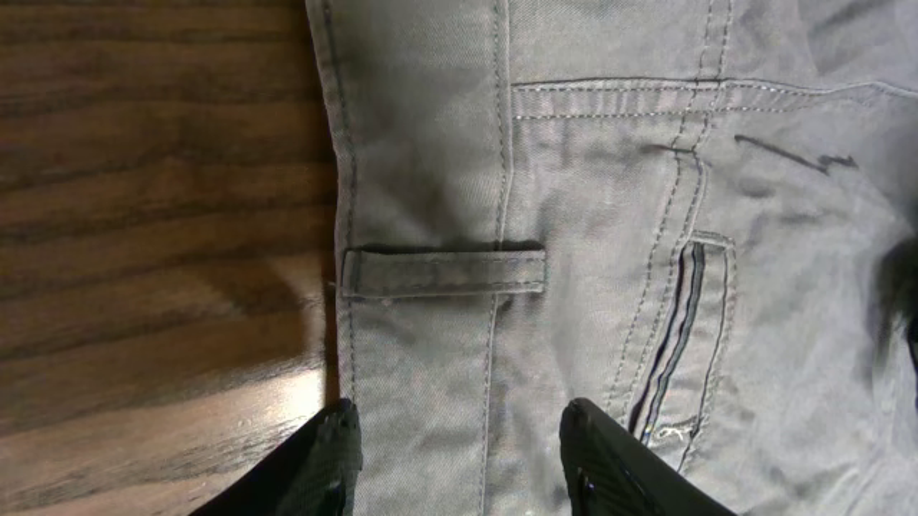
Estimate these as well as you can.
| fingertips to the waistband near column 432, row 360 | 2.6 cm |
